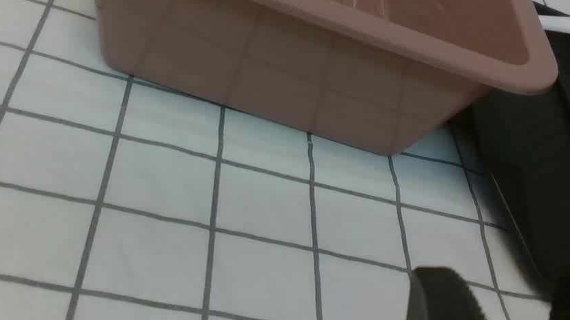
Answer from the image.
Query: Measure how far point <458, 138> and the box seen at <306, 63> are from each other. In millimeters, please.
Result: Straight line: 140 mm.
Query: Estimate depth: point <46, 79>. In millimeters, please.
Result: 278 mm, roughly.
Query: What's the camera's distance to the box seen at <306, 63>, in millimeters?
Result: Roughly 271 mm.
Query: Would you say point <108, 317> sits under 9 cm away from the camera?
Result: No.
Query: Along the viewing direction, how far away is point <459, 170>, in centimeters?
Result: Estimated at 35.1 cm.
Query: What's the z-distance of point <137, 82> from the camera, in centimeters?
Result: Maybe 29.9 cm.
